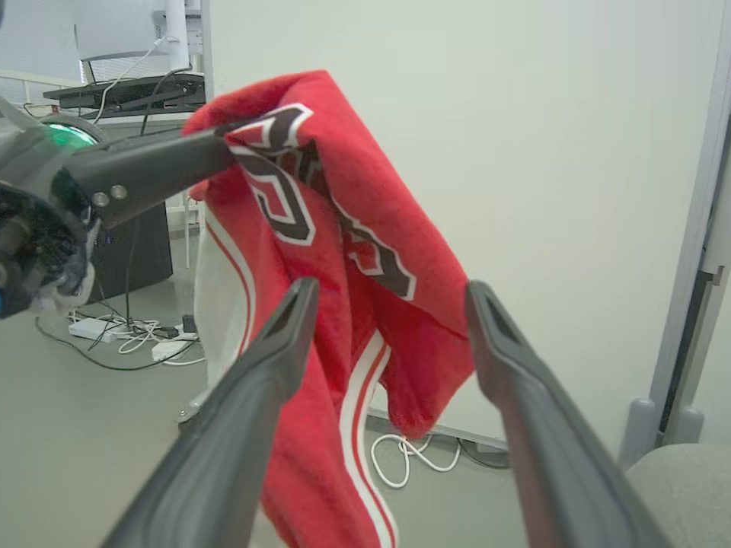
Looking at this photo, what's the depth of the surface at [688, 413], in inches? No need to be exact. Approx. 24 in.
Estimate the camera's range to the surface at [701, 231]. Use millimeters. Approx. 544 mm.
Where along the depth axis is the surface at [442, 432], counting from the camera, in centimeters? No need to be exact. Approx. 83 cm.
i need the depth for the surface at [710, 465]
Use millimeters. Approx. 351 mm.
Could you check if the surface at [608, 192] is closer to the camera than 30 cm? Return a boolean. False
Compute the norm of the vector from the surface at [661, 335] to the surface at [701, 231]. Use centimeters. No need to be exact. Approx. 19 cm.
